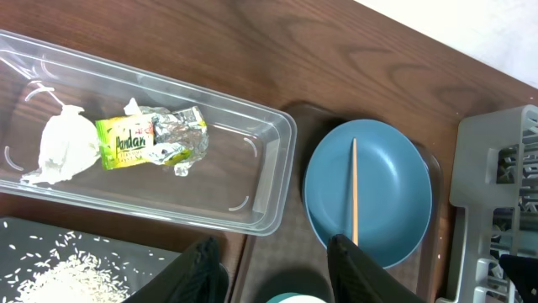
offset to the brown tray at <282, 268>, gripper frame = right 16 mm, down 230 mm, forward 190 mm
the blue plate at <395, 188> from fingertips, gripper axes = right 193 mm, down 164 mm, forward 285 mm
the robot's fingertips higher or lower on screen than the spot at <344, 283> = higher
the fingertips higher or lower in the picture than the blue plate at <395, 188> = lower
